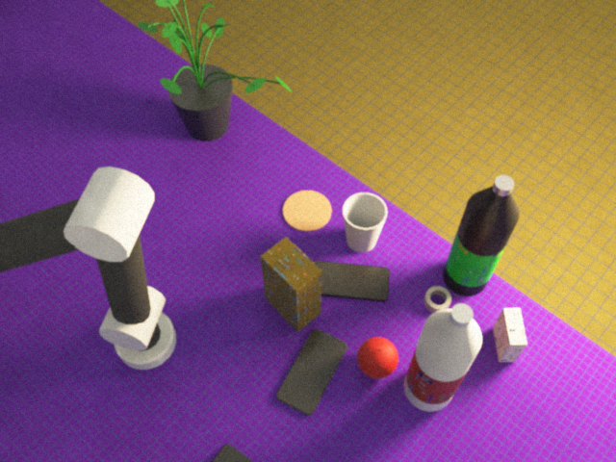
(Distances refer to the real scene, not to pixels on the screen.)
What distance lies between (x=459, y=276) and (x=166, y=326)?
55.0cm

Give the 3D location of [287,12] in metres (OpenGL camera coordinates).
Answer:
(-0.087, 0.916, -2.722)

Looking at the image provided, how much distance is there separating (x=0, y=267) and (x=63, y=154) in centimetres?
65.4

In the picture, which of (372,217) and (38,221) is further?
(372,217)

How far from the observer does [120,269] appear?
2.946 feet

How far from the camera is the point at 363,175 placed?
7.429ft

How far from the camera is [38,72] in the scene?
1595 mm

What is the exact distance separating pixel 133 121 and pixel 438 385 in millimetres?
921

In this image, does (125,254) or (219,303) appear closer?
(125,254)

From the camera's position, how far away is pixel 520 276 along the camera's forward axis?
2.05 meters

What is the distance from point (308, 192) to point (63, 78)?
0.69 meters

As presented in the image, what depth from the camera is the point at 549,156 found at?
2.31m

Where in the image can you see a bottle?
(442, 357)

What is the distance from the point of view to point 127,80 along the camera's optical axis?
157.9 centimetres

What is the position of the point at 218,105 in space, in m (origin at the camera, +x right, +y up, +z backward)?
(-0.187, 0.264, -1.369)

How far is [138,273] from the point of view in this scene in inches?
36.98

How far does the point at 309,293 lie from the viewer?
113.1cm

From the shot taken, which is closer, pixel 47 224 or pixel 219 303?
pixel 47 224
